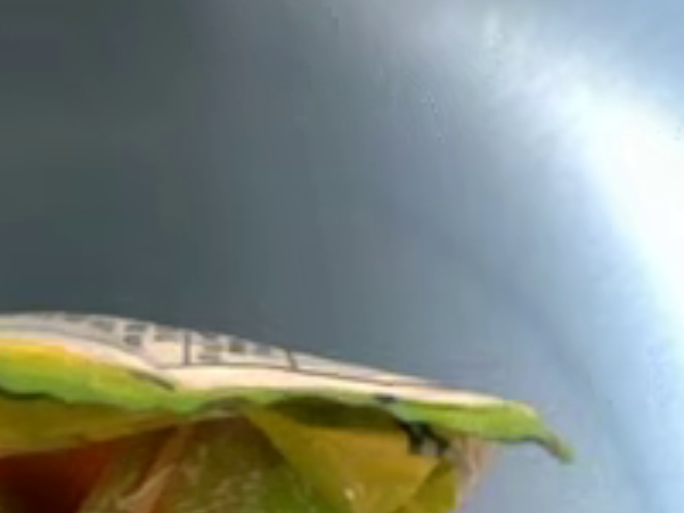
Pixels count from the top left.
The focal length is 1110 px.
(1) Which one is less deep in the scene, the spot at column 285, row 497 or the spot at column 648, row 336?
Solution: spot at column 285, row 497
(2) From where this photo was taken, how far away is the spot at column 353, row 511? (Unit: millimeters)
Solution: 99
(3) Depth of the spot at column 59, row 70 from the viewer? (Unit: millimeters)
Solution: 109
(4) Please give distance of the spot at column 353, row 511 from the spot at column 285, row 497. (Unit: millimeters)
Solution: 6
